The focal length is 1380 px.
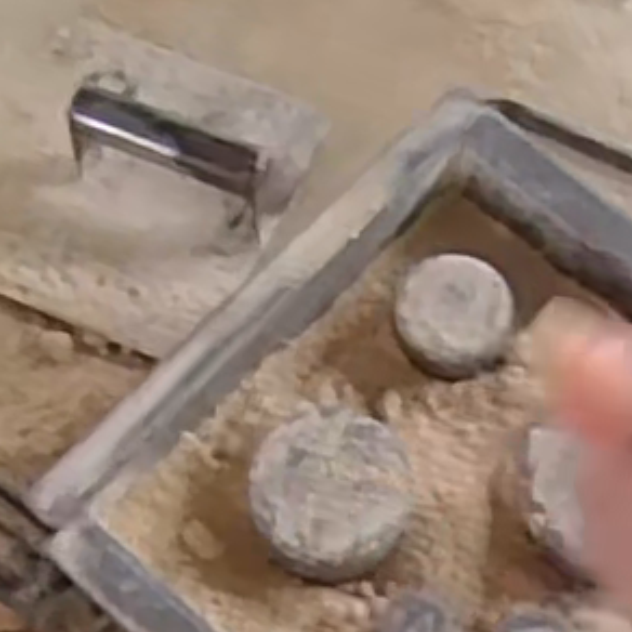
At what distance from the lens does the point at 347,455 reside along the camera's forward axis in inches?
19.49

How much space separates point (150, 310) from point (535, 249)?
7.30 inches

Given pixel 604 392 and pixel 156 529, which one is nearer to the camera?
pixel 604 392

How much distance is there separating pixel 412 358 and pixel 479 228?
0.078 m

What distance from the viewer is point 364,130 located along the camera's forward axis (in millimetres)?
710

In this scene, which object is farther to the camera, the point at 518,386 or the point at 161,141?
the point at 161,141

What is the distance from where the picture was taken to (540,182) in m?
0.539

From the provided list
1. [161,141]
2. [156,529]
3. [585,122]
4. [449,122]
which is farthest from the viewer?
[585,122]

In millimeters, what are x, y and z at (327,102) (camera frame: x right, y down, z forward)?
(6, -109, 717)

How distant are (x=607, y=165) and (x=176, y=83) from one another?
8.80 inches

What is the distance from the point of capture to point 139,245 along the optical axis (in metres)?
0.660

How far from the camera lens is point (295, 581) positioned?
19.63 inches

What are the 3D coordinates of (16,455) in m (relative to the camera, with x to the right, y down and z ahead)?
(-0.127, 0.059, 0.586)

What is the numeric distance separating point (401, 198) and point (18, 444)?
19.6 cm

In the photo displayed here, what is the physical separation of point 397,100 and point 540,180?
0.197 meters

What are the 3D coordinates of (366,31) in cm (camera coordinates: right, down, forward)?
(2.7, -15.2, 74.8)

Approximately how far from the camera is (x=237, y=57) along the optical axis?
72.2 centimetres

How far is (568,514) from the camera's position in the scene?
48.8cm

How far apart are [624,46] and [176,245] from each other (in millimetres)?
267

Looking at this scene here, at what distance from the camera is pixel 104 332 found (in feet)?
2.100

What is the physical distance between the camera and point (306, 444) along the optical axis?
0.496 m

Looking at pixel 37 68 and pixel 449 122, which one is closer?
pixel 449 122

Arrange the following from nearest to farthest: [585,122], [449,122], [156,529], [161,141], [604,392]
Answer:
[604,392] < [156,529] < [449,122] < [161,141] < [585,122]
